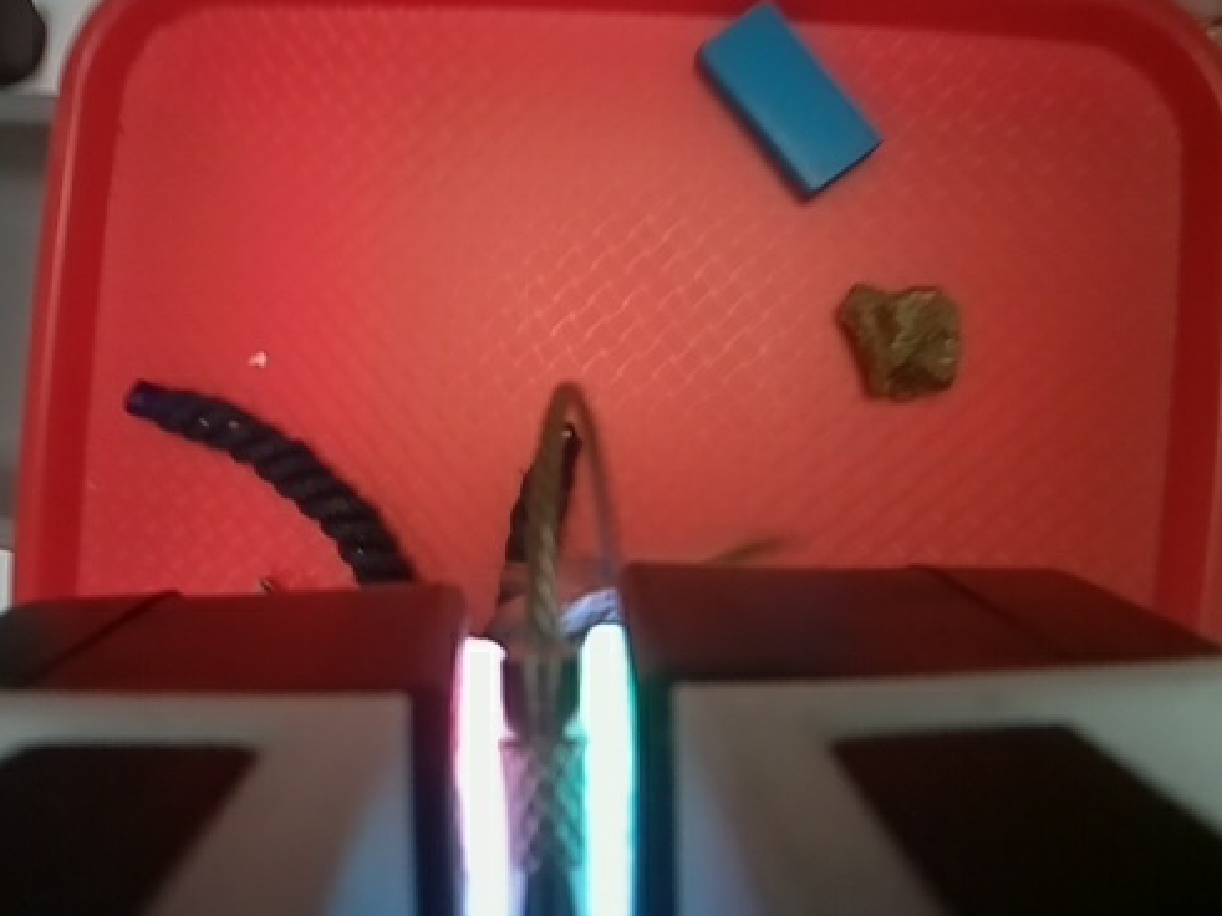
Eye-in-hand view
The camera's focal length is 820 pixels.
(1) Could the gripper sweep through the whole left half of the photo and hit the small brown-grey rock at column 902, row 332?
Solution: No.
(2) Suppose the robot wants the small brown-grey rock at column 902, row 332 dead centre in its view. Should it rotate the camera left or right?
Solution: Right.
